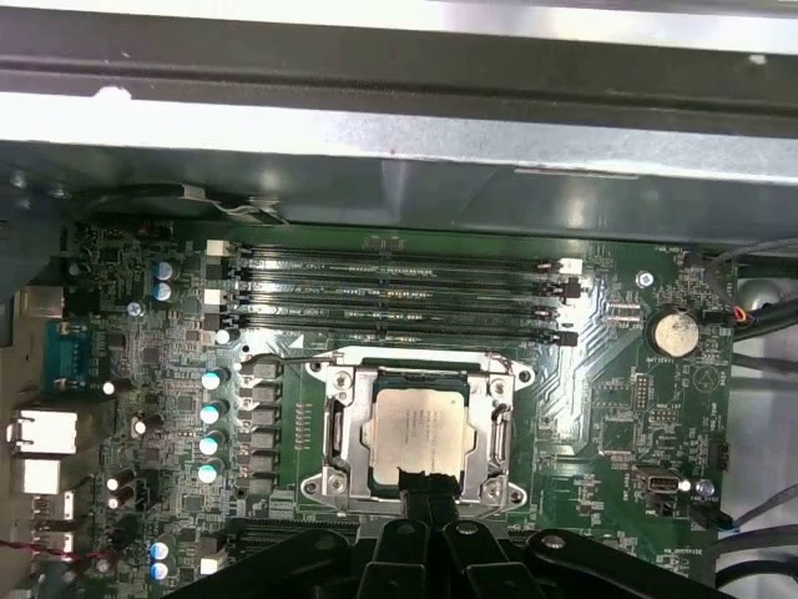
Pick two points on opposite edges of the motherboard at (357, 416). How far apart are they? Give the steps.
Actual span ≈ 30.4 cm
Edge pixels: (37, 405), (723, 430)
Span in pixels = √((723 − 37)² + (430 − 405)²) = 686 px
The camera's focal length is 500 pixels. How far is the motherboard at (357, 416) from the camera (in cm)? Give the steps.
Depth = focal length × actual span ÷ span in pixels = 500 × 30.4 ÷ 686 = 22.2 cm
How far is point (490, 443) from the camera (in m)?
0.222
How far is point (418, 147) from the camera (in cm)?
7.4
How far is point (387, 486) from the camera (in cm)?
22.2
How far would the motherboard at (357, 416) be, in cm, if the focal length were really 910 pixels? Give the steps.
Depth = focal length × actual span ÷ span in pixels = 910 × 30.4 ÷ 686 = 40.3 cm
